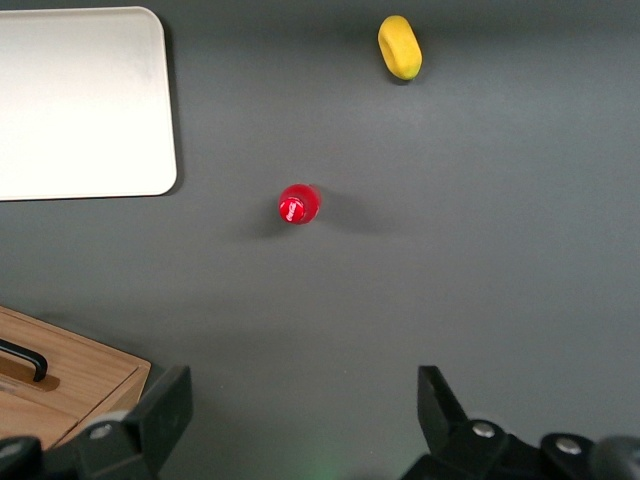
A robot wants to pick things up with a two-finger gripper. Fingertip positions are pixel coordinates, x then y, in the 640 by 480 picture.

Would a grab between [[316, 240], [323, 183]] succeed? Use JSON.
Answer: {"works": false, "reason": "misses"}

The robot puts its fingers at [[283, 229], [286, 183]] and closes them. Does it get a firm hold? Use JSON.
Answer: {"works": true}

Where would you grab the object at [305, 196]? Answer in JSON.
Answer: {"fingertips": [[281, 187], [315, 222]]}

